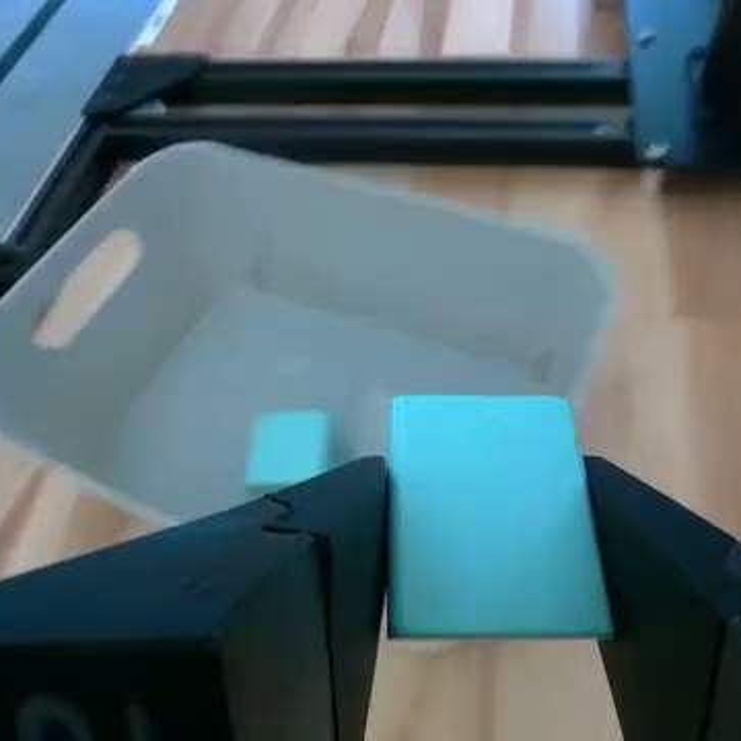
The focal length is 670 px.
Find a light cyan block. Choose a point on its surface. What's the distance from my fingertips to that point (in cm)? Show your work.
Where the fingertips would meet: at (478, 494), depth ≈ 11.0 cm
Light cyan block: at (492, 515), depth ≈ 9.5 cm
Ahead = object depth - fingertip depth = 9.5 - 11.0 = -1.5 cm
Right of the fingertips ≈ 0.1 cm
Down from the fingertips ≈ 0.1 cm
Total distance = √(ahead² + right² + down²) = √((-1.5)² + 0.1² + 0.1²) = 1.5 cm
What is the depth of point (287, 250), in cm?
30.4
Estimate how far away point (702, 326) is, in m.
0.300
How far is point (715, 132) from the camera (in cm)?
33.4
